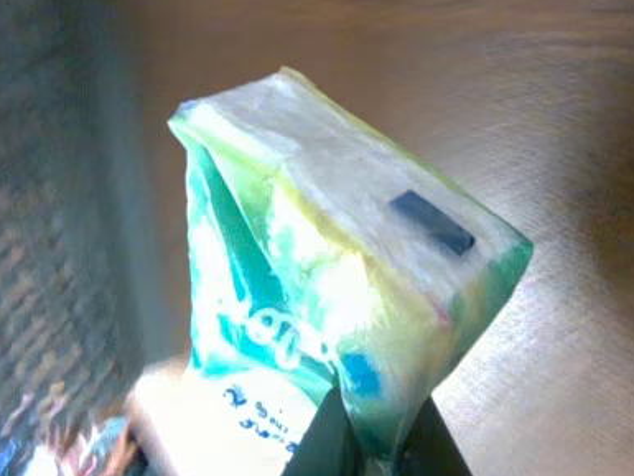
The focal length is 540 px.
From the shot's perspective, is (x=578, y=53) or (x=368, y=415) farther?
(x=578, y=53)

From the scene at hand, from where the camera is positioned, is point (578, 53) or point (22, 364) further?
point (22, 364)

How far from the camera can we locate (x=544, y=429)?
0.426 feet

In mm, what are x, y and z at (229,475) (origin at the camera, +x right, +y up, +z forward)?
(-67, -186, 434)

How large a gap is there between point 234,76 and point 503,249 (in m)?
0.189

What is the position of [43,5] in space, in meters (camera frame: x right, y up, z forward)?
(-0.175, 0.151, 0.360)

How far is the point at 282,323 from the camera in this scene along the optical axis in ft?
0.279

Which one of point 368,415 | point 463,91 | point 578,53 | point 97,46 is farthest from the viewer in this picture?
point 97,46

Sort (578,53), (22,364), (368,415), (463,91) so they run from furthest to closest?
(22,364), (463,91), (578,53), (368,415)

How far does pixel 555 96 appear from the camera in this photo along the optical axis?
0.103 m

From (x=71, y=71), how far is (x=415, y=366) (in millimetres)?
376

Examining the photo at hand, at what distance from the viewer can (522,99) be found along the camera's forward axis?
0.111 metres

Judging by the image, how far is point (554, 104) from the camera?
0.343 ft

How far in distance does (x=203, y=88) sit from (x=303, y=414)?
0.718ft

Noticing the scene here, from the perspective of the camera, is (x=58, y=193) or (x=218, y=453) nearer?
(x=58, y=193)

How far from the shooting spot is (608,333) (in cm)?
10.7

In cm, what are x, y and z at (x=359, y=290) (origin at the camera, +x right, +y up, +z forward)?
(0.5, -0.6, 6.5)

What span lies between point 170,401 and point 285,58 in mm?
442

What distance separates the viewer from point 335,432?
0.075m

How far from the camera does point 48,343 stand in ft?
1.424

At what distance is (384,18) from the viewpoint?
0.143m

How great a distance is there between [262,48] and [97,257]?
28.1cm

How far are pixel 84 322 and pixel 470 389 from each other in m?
0.372
